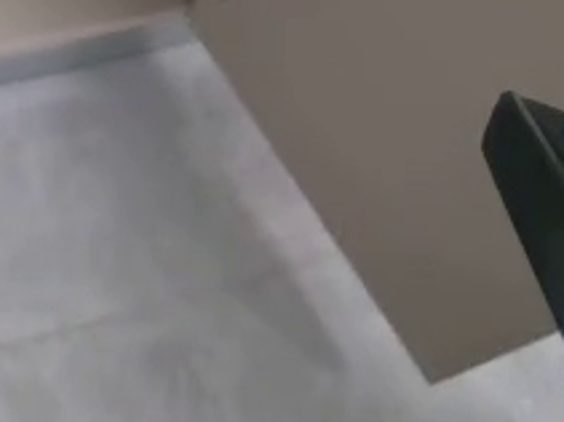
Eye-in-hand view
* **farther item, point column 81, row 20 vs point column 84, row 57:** point column 84, row 57
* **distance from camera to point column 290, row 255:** 87.9 centimeters
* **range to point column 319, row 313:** 86.4 centimeters
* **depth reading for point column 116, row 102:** 88.1 centimeters
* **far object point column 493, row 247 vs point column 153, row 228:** point column 153, row 228
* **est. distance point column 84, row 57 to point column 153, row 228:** 19.7 centimeters
